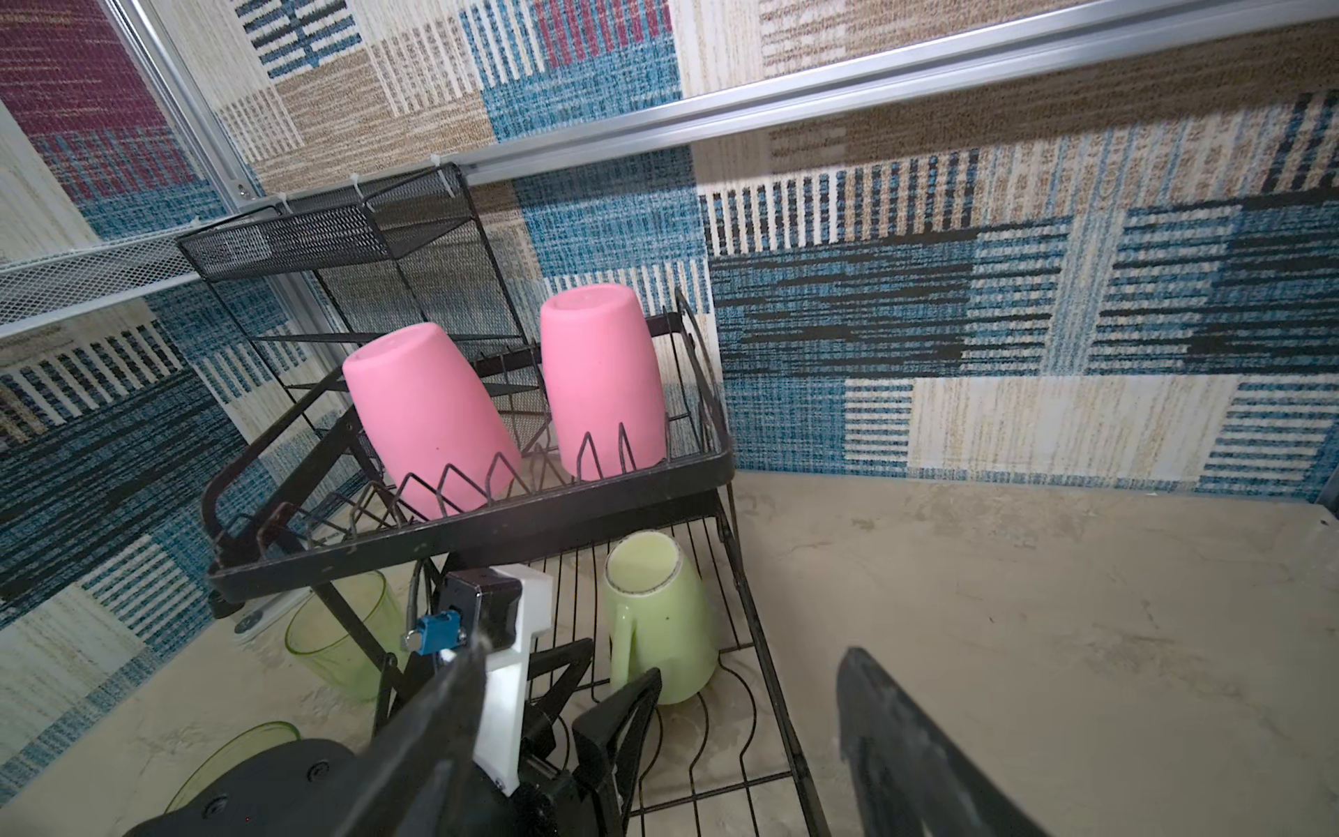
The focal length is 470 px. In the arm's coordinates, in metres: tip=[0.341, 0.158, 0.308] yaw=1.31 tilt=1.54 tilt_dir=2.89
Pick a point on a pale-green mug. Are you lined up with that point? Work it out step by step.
Pale-green mug: at (664, 622)
Going straight down, the gripper lands: below the image
Offset right in the image ≈ -0.039 m
Offset up in the image ≈ 0.165 m
Image right, in the arm's axes = (cos(yaw), sin(yaw)) = (cos(1.31), sin(1.31)) = (0.258, 0.966)
Image up, in the arm's axes = (-sin(yaw), cos(yaw)) = (-0.966, 0.258)
Move = offset right × image right + offset up × image up = -0.039 × (0.258, 0.966) + 0.165 × (-0.966, 0.258) = (-0.169, 0.005) m
Target = tip + move = (0.341, 0.158) + (-0.169, 0.005) = (0.172, 0.163) m
Distance to move = √((-0.169)² + 0.005²) = 0.169 m
Lined up (within 0.02 m)? 0.169 ≥ 0.02, so no
